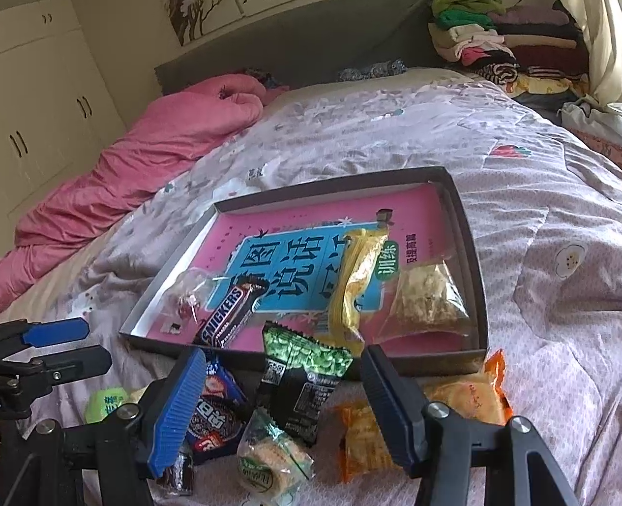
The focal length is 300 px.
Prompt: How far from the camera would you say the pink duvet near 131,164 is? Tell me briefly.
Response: 27.1 in, roughly.

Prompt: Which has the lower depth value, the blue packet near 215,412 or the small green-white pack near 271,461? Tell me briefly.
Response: The closer one is the small green-white pack.

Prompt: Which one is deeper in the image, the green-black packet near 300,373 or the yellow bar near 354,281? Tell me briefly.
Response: The yellow bar is farther.

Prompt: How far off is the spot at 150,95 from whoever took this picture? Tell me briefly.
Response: I'd estimate 86.3 in.

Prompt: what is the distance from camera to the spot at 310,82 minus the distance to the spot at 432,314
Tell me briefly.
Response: About 65.2 in further away.

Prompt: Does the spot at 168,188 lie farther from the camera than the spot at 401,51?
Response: no

